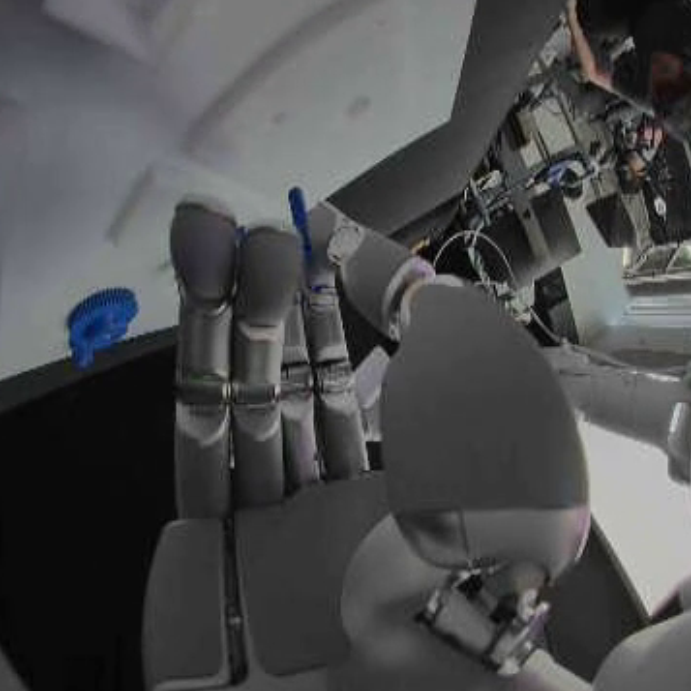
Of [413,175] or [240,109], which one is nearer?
[240,109]

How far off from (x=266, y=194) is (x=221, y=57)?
0.361 feet

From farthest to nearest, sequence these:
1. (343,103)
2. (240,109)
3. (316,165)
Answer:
(316,165)
(343,103)
(240,109)

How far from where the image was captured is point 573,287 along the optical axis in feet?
8.47

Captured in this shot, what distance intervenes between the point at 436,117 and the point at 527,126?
119.9 centimetres

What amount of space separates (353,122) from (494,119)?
220 millimetres

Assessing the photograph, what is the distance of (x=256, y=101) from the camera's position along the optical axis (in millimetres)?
96

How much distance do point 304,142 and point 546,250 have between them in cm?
129.6

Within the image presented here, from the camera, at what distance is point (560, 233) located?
965mm

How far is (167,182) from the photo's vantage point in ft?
0.36

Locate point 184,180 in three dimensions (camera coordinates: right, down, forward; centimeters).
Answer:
(-8.9, -7.0, 11.6)

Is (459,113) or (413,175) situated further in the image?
(413,175)

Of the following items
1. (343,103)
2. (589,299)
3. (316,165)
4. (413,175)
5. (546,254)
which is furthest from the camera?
(589,299)

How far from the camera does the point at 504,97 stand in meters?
0.19

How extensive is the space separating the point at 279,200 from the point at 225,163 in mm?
77

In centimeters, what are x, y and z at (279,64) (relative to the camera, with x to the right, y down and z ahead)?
(-3.0, -9.4, 8.3)

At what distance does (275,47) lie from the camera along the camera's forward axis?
7.6 cm

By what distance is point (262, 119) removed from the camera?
107 millimetres

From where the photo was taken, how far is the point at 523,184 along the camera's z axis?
0.93 m

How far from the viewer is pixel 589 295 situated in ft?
8.08

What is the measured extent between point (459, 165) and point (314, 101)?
13.18 inches

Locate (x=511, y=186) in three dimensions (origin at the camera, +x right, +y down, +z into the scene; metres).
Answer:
(0.747, -0.572, 0.934)

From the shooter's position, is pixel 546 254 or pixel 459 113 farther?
pixel 546 254
